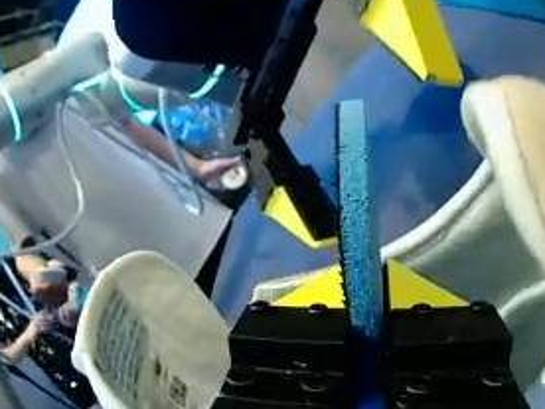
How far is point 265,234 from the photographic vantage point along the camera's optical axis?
0.684 metres

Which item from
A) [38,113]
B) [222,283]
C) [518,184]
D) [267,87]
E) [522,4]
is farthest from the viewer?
[222,283]

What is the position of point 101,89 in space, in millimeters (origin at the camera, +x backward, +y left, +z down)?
(-648, 297, -174)

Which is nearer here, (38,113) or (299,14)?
(299,14)

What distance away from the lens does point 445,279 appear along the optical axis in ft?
0.449

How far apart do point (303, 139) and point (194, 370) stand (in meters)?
0.762

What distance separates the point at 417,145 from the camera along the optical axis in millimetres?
371

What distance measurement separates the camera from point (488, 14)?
0.368 m

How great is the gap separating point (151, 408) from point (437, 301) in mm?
83

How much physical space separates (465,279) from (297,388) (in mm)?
86

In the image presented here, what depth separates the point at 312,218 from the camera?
0.614ft

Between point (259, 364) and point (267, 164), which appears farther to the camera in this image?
point (267, 164)

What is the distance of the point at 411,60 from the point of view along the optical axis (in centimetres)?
11.8

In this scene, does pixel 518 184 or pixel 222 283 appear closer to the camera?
pixel 518 184

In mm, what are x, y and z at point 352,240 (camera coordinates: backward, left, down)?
(-94, -18, 8)

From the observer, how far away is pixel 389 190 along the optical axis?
0.373 meters

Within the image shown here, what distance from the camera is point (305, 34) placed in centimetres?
19.7

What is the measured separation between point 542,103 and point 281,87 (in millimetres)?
162

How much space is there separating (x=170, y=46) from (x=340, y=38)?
1764 millimetres

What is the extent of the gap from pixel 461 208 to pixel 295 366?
73 millimetres

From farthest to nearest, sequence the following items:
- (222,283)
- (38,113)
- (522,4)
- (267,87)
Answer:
(222,283)
(38,113)
(522,4)
(267,87)

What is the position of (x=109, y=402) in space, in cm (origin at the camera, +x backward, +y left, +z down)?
(-9.4, 4.4, 5.2)

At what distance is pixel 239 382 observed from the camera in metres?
0.078
